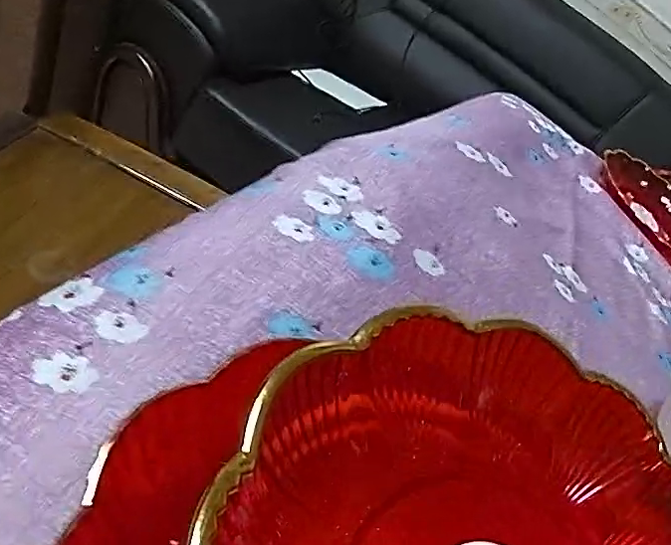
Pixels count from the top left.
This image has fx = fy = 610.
pixel <447, 541> or pixel <335, 125> in front	pixel <447, 541>
pixel <343, 153> or pixel <97, 67> in front	pixel <343, 153>
pixel <212, 385> or pixel <209, 143> in front	pixel <212, 385>
pixel <377, 429> depth estimate	15.0 cm
Distance (pixel <335, 125>, pixel <212, 385>)	115.4 cm
distance from pixel <343, 153> to pixel <447, 541>	28.4 cm
